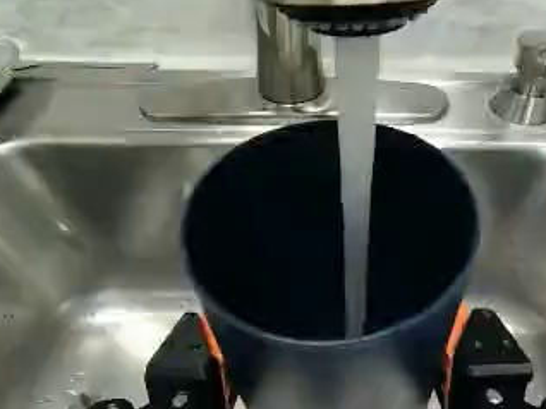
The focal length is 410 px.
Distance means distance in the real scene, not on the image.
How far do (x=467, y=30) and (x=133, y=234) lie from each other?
36.3 centimetres

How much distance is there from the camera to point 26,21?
1.381 feet

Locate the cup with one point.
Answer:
(327, 392)

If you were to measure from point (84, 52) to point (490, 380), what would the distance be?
0.449 m

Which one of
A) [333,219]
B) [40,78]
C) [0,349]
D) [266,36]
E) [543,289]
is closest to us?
[333,219]

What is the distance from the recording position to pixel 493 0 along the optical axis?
33.6 centimetres

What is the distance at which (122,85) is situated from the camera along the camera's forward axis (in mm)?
397

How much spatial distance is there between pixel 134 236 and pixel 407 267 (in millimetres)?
318

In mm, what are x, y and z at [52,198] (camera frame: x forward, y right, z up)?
(382, -186, 4)

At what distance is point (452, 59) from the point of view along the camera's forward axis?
371 millimetres

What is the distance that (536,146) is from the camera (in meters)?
0.289

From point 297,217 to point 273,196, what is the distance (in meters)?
0.013

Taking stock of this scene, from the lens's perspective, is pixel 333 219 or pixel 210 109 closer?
pixel 333 219

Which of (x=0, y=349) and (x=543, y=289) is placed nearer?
(x=543, y=289)

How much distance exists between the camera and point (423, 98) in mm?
330

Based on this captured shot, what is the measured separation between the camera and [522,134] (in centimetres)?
29.7

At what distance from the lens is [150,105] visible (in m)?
0.365

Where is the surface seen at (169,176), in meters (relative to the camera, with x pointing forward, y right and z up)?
(0.358, -0.085, 0.023)
